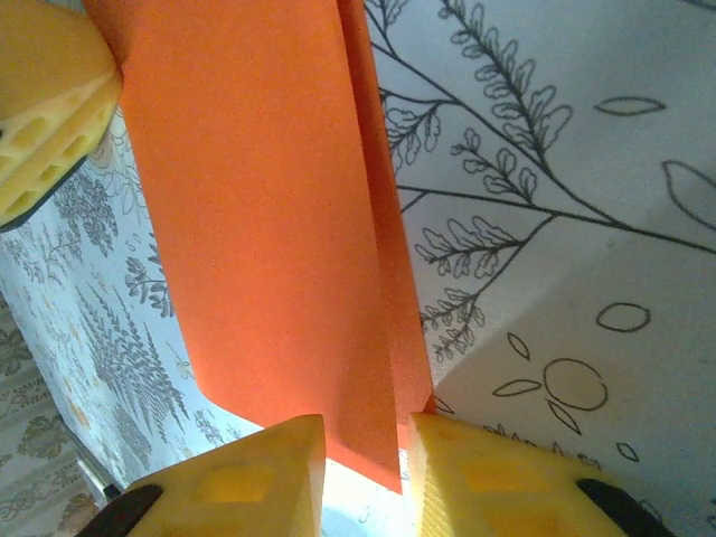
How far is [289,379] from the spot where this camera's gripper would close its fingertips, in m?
0.033

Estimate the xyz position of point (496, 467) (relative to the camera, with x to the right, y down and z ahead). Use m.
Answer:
(0.022, 0.033, 0.071)

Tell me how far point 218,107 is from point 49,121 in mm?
45

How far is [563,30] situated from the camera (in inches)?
1.96

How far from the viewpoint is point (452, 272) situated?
0.073 metres

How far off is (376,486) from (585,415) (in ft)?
0.214

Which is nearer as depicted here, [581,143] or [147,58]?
[581,143]

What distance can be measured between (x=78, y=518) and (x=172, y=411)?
2.120 ft

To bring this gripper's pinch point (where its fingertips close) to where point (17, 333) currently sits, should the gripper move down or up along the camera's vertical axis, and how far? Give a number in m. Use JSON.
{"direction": "down", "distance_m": 0.055}

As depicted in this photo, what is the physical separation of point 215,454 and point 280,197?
5.2 cm

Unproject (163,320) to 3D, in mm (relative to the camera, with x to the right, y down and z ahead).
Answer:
(-79, 21, 175)

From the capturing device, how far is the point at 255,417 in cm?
14.3

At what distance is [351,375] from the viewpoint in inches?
3.88

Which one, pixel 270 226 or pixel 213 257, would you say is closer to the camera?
pixel 270 226

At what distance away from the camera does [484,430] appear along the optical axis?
0.080 meters

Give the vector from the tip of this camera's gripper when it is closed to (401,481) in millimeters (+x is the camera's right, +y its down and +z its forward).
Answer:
(8, 15, 9)

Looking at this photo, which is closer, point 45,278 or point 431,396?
point 431,396

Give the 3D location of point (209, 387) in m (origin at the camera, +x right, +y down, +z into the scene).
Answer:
(-0.057, 0.045, 0.163)

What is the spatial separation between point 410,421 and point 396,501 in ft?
0.114

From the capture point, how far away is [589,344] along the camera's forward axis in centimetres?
6.1

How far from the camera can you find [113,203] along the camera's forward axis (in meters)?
0.165

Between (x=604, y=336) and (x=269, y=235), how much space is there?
0.233 ft

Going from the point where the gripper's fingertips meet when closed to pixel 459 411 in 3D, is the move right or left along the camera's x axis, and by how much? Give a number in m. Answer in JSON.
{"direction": "right", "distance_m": 0.017}

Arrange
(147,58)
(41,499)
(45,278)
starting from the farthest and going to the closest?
1. (41,499)
2. (45,278)
3. (147,58)

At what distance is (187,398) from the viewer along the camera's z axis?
0.191m

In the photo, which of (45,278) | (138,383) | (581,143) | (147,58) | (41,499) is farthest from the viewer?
(41,499)

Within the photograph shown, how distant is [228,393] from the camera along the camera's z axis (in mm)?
151
